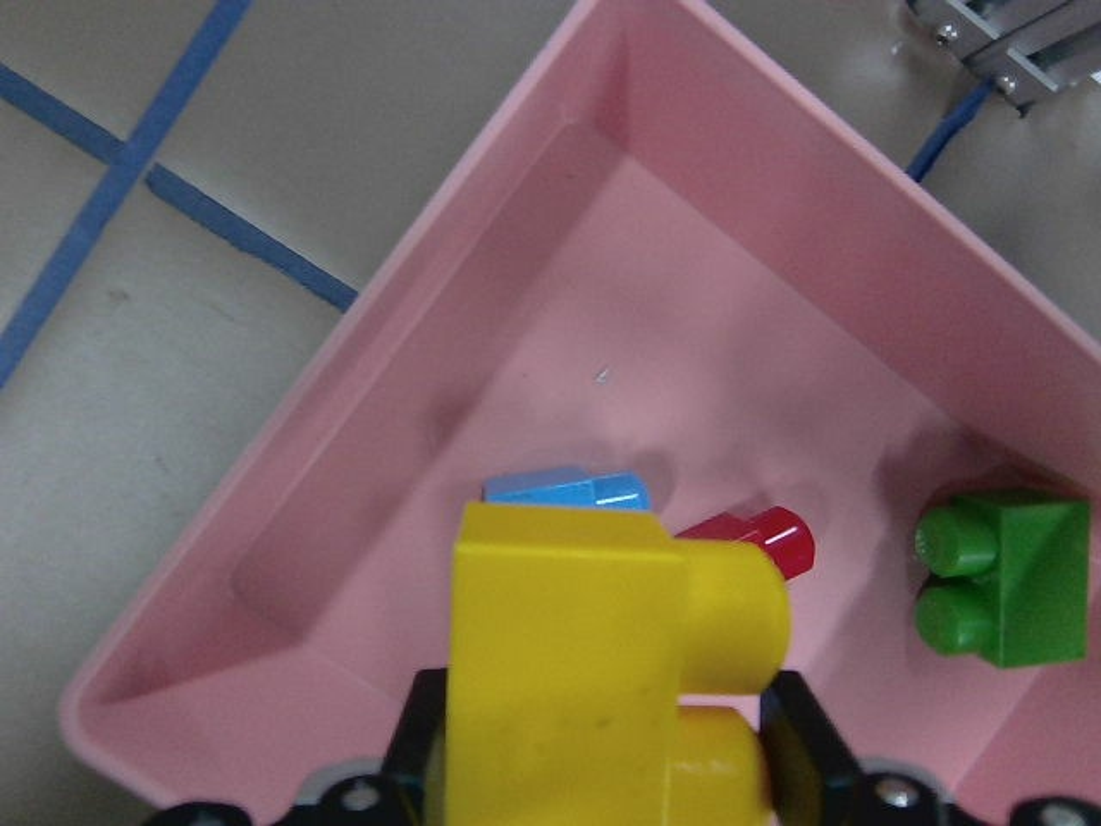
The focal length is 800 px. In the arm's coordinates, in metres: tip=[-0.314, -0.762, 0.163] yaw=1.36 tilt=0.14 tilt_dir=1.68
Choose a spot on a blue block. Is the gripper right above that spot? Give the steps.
Blue block: at (559, 486)
Where the gripper would land: (617, 702)
Offset right in the picture: about 0.005 m (measured parallel to the ground, though from here the point appears left of the landing spot)
Offset up in the picture: about 0.026 m
Picture right, in the arm's axes = (cos(yaw), sin(yaw)) = (cos(1.36), sin(1.36)) = (0.209, 0.978)
Picture up, in the arm's axes = (-sin(yaw), cos(yaw)) = (-0.978, 0.209)
Move = offset right * picture right + offset up * picture up = 0.005 * (0.209, 0.978) + 0.026 * (-0.978, 0.209) = (-0.024, 0.010) m
Goal = tip + move = (-0.314, -0.762) + (-0.024, 0.010) = (-0.338, -0.752) m
Distance to move = sqrt((-0.024)^2 + 0.010^2) = 0.026 m
Lined up (within 0.02 m)? 0.026 >= 0.02, so no
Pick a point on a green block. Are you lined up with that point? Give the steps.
Green block: at (1003, 601)
Where the gripper would land: (617, 702)
Offset right in the picture: about 0.174 m
Offset up in the picture: about -0.025 m (measured parallel to the ground, though from here the point appears above the landing spot)
Picture right, in the arm's axes = (cos(yaw), sin(yaw)) = (cos(1.36), sin(1.36)) = (0.209, 0.978)
Picture up, in the arm's axes = (-sin(yaw), cos(yaw)) = (-0.978, 0.209)
Move = offset right * picture right + offset up * picture up = 0.174 * (0.209, 0.978) + (-0.025) * (-0.978, 0.209) = (0.061, 0.165) m
Goal = tip + move = (-0.314, -0.762) + (0.061, 0.165) = (-0.253, -0.597) m
Distance to move = sqrt(0.061^2 + 0.165^2) = 0.176 m
Lined up (within 0.02 m)? 0.176 >= 0.02, so no
